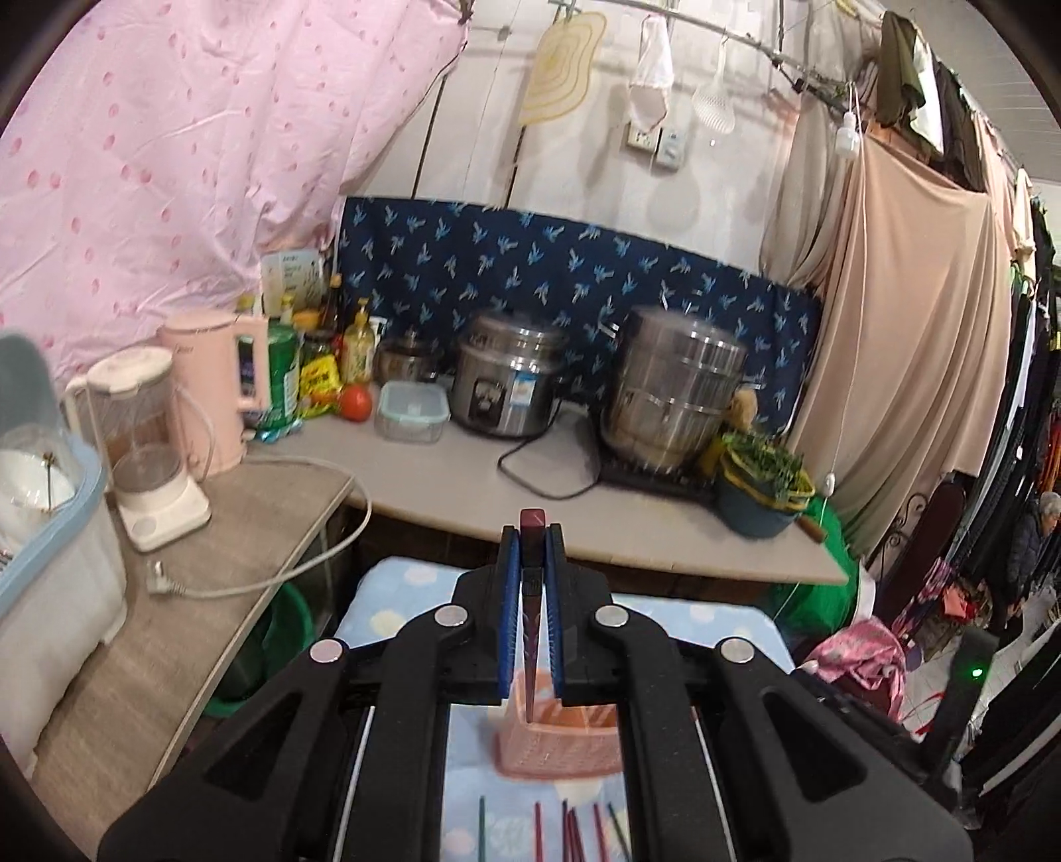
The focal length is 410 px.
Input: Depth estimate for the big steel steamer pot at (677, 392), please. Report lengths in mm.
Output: 762 mm
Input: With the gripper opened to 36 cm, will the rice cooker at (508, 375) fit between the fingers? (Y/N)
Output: Y
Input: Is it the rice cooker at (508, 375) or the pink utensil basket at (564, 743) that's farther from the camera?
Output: the rice cooker
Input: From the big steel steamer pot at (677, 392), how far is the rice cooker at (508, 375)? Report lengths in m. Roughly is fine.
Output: 0.35 m
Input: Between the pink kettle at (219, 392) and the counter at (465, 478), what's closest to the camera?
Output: the pink kettle
